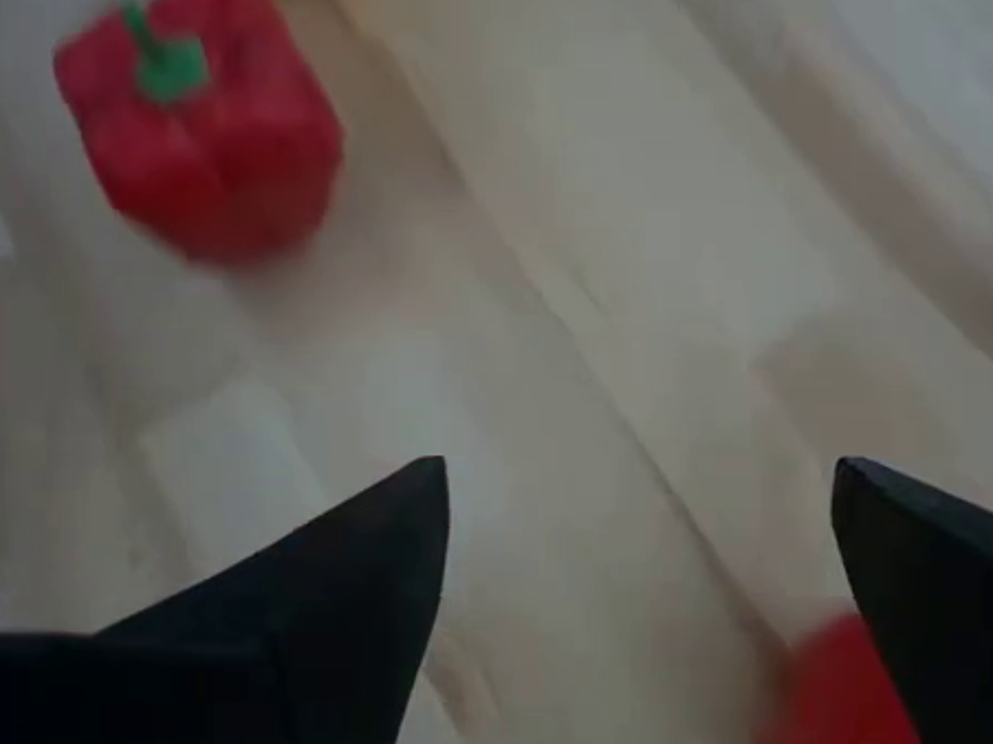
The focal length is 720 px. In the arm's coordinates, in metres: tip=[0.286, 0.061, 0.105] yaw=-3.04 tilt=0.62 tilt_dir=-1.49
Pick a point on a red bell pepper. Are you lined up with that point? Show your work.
Red bell pepper: at (190, 91)
Going straight down, the gripper lands at: (606, 521)
Offset right in the picture ≈ -0.110 m
Offset up in the picture ≈ 0.103 m
Picture right, in the arm's axes = (cos(yaw), sin(yaw)) = (cos(-3.04), sin(-3.04)) = (-0.995, -0.101)
Picture up, in the arm's axes = (-sin(yaw), cos(yaw)) = (0.101, -0.995)
Move = offset right × picture right + offset up × picture up = -0.110 × (-0.995, -0.101) + 0.103 × (0.101, -0.995) = (0.120, -0.091) m
New position = tip + move = (0.286, 0.061) + (0.120, -0.091) = (0.406, -0.030) m
Length of the move = √(0.120² + (-0.091)²) = 0.151 m
Lined up (within 0.02 m)? 0.151 ≥ 0.02, so no
